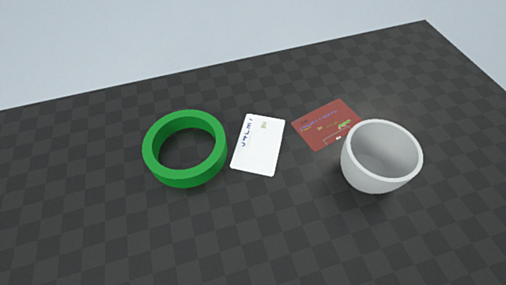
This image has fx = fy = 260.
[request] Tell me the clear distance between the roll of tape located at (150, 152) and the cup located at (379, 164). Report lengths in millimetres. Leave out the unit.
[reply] 133
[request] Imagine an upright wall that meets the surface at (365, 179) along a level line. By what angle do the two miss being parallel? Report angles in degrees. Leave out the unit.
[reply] 1
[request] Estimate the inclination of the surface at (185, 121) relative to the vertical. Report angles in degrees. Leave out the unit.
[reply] 0
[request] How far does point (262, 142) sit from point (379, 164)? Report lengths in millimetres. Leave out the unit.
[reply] 144
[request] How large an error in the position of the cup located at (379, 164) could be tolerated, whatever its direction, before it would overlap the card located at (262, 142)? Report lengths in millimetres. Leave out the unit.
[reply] 74
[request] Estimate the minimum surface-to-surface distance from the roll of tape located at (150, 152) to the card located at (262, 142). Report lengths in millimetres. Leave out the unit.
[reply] 8
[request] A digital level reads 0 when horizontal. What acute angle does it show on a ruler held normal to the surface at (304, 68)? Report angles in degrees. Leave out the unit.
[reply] 90
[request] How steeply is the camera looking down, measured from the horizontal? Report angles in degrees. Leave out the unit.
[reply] 57
